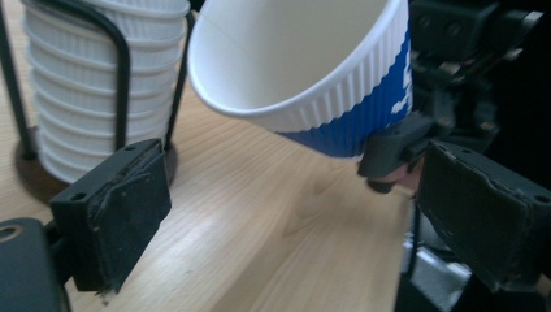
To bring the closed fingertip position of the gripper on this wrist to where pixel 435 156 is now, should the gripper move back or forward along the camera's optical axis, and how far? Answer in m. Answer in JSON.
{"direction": "back", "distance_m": 0.031}

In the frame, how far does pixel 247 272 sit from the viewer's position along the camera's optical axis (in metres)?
0.20

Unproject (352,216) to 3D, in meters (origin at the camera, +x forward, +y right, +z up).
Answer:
(0.287, 0.079, -0.061)

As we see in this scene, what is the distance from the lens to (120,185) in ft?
0.23

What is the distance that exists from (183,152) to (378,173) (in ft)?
0.63

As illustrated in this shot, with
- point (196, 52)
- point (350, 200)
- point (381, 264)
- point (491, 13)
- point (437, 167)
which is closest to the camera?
point (437, 167)

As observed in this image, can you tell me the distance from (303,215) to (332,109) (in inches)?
7.34

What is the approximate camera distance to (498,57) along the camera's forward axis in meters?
0.16

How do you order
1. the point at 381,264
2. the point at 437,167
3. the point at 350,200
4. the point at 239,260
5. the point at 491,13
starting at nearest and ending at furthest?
the point at 437,167 → the point at 491,13 → the point at 239,260 → the point at 381,264 → the point at 350,200

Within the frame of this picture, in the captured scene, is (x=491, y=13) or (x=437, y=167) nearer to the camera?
(x=437, y=167)

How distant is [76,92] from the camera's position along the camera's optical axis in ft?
0.48

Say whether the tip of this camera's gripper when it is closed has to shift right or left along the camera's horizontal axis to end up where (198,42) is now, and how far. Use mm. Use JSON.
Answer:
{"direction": "left", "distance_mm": 40}

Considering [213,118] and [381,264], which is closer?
[381,264]

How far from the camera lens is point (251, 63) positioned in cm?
13.0

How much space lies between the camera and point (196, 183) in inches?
9.52

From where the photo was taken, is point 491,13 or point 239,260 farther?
point 239,260

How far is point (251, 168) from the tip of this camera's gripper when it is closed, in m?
0.18

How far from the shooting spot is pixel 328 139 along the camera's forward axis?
0.11 meters

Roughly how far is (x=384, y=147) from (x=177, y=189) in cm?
17.1

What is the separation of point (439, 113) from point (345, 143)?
0.06 m

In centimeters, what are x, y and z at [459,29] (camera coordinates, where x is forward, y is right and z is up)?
(15.9, 10.5, 7.2)

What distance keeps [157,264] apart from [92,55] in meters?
0.13

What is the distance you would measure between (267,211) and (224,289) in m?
0.08

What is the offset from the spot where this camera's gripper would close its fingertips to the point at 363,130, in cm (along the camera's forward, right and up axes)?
(-0.2, 2.4, 1.2)

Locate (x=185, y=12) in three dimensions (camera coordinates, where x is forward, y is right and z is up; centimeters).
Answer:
(15.7, -5.1, 8.1)

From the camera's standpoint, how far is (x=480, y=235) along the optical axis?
6.7cm

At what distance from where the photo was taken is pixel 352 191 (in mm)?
320
